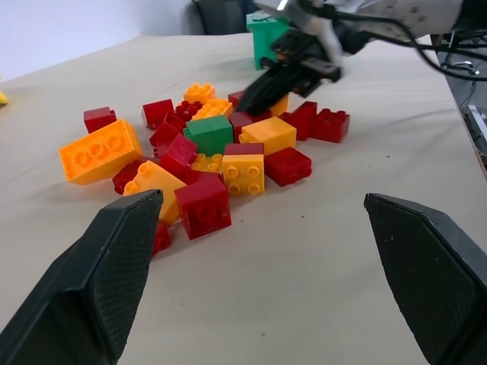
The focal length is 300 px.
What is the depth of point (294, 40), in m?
0.28
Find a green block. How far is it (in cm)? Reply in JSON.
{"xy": [210, 133], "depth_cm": 26.0}
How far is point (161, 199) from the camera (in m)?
0.10
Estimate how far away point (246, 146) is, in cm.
23.7
